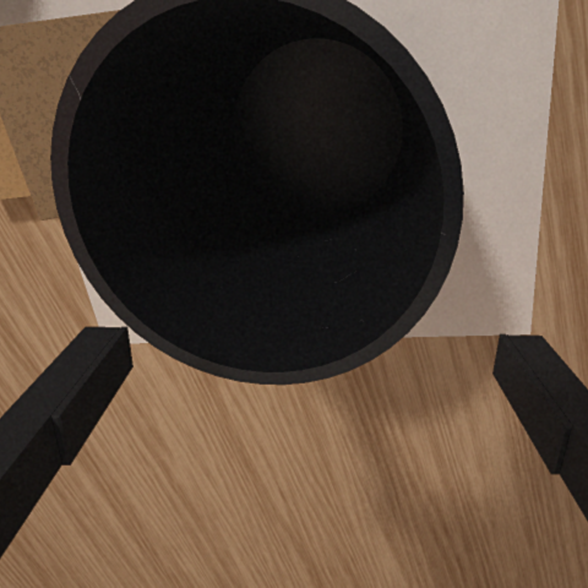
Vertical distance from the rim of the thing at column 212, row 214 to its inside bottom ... 11.9cm
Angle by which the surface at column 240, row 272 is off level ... 88 deg
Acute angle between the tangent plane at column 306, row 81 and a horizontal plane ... 0 deg
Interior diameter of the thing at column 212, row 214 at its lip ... 9.0cm
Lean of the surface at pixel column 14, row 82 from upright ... 72 deg
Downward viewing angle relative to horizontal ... 62 deg
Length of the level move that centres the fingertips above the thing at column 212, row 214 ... 2.9cm
